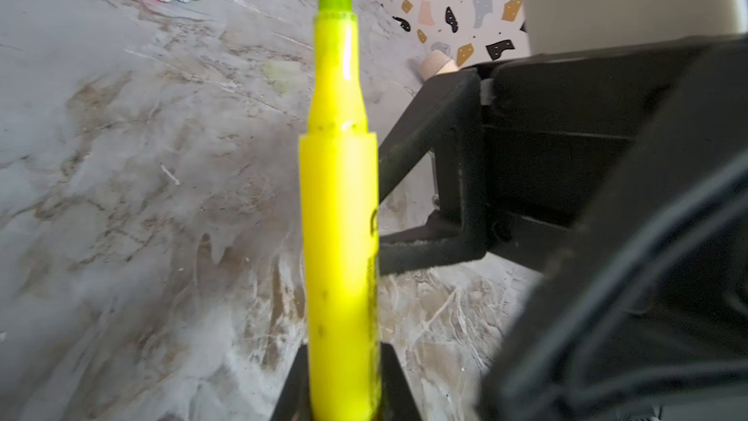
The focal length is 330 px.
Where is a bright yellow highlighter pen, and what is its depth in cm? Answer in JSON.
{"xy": [336, 145], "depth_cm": 5.7}
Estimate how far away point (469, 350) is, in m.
0.274
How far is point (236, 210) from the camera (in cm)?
23.8
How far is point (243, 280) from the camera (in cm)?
21.4
